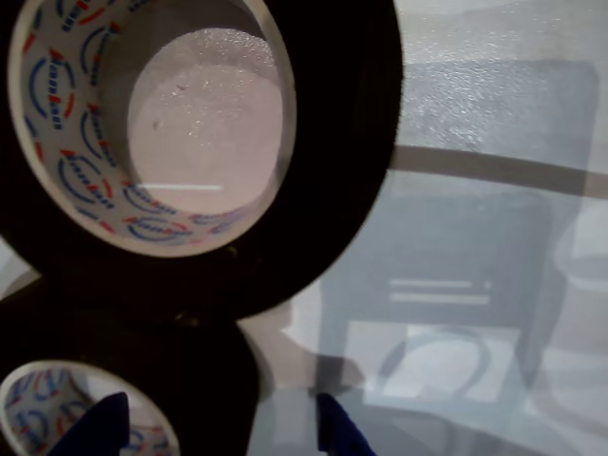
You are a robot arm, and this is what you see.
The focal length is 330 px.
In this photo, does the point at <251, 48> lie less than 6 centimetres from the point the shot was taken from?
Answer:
Nope.
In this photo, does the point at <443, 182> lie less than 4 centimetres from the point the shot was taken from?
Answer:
Nope.
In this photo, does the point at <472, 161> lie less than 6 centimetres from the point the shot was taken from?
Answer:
Nope.
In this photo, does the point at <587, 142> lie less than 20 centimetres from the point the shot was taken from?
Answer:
Yep.
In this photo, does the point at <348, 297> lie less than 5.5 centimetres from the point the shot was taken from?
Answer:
Nope.
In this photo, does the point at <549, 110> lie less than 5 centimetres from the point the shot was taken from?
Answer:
Nope.
